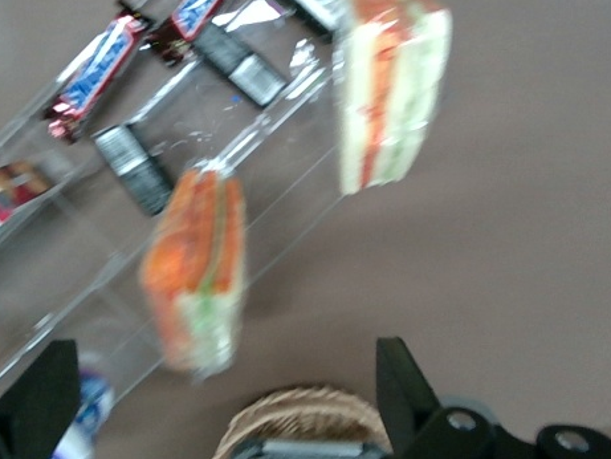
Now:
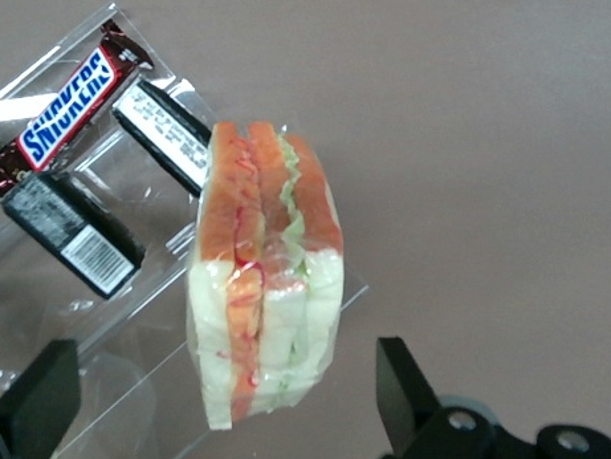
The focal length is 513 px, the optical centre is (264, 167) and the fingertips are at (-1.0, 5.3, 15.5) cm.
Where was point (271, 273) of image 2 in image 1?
[404, 28]
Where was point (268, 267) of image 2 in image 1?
[403, 23]
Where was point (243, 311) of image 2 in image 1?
[384, 64]
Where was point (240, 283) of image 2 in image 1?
[385, 37]
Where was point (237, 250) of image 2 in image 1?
[382, 16]
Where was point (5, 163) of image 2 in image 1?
[165, 35]
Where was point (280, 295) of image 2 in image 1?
[409, 44]
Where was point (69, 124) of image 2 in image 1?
[211, 1]
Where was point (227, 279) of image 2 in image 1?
[376, 35]
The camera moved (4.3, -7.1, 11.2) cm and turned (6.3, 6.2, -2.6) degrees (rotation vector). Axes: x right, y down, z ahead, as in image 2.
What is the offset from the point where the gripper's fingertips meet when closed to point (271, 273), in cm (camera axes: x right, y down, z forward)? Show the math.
Match in image 1: (404, 28)
Lens distortion: small
With the camera's turn undone = (404, 28) rotated by (-6.3, -6.2, 2.6) degrees = (348, 94)
Parallax in y = 94 - 273 = -179 px
Pixels from centre = 94 - 167 = -73 px
Depth = (focal length × move down - pixels from centre × move ahead) / parallax = (513 × (-7.1) - (-73) × 11.2) / (-179) = (-3642.3 - (-817.6)) / (-179) = -2824.7 / (-179) = 15.8 cm
Right of the camera = (x - centre x) × depth / focal length = (271 - 264) × 15.8 / 513 = 0.2 cm
Down from the camera = (y - centre y) × depth / focal length = (273 - 167) × 15.8 / 513 = 3.3 cm
Offset = (right, down, depth) - fingertips = (0.2, 3.3, 15.8) - (-1.0, 5.3, 15.5) = (1.2, -2.0, 0.3) cm
Would closing now pinch that exact spot? no
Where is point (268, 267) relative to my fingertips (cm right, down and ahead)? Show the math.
Match in image 1: (403, 23)
Lens distortion: small
With the camera's turn undone = (403, 23) rotated by (-6.3, -6.2, 2.6) degrees = (347, 90)
Parallax in y = 90 - 267 = -177 px
Pixels from centre = 90 - 167 = -77 px
Depth = (focal length × move down - pixels from centre × move ahead) / parallax = (513 × (-7.1) - (-77) × 11.2) / (-177) = (-3642.3 - (-862.4)) / (-177) = -2779.9 / (-177) = 15.7 cm
Right of the camera = (x - centre x) × depth / focal length = (268 - 264) × 15.7 / 513 = 0.1 cm
Down from the camera = (y - centre y) × depth / focal length = (267 - 167) × 15.7 / 513 = 3.1 cm
Offset = (right, down, depth) - fingertips = (0.1, 3.1, 15.7) - (-1.0, 5.3, 15.5) = (1.1, -2.2, 0.2) cm
Would closing now pinch that exact spot? no
